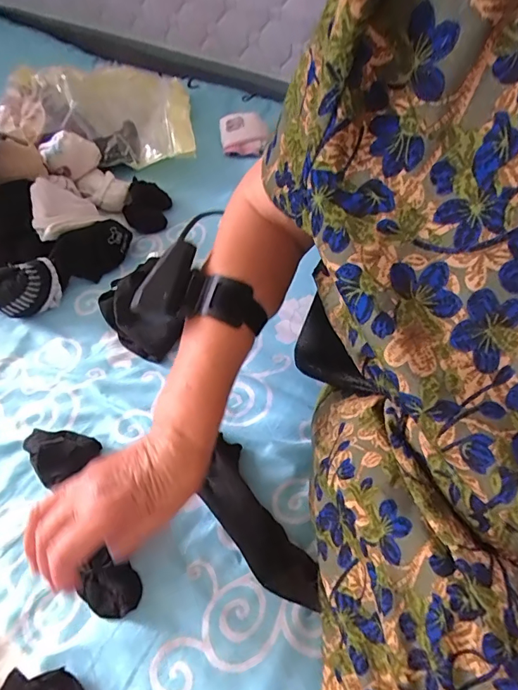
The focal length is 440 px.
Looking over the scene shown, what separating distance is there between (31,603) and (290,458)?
9.43 inches

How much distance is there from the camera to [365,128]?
201mm

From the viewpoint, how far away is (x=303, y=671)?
1.062 feet

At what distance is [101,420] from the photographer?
44.3 centimetres

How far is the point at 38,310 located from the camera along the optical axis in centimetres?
51.5

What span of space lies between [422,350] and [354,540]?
0.156 meters

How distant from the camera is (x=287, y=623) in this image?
13.40 inches

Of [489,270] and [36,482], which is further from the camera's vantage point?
[36,482]

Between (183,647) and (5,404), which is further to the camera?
(5,404)

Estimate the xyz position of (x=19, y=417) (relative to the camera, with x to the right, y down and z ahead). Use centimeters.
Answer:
(-23.9, 7.3, 44.4)

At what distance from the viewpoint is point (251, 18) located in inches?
24.48

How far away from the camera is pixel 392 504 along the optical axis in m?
0.281

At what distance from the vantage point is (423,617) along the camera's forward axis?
249mm

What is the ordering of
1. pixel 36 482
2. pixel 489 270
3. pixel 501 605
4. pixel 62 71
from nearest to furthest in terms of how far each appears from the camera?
pixel 489 270, pixel 501 605, pixel 36 482, pixel 62 71

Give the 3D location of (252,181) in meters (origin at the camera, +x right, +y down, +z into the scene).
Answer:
(-0.005, -0.135, 0.366)

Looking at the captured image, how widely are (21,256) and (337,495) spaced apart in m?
0.476

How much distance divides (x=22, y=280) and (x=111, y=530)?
0.314 metres

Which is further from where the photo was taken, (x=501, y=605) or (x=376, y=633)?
(x=376, y=633)

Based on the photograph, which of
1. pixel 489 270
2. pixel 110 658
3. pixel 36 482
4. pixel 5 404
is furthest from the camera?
pixel 5 404

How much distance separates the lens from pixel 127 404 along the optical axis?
0.450 meters

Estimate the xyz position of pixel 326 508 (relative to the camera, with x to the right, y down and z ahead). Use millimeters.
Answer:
(48, 117, 316)

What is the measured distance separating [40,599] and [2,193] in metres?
0.421

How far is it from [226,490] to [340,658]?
0.147 meters
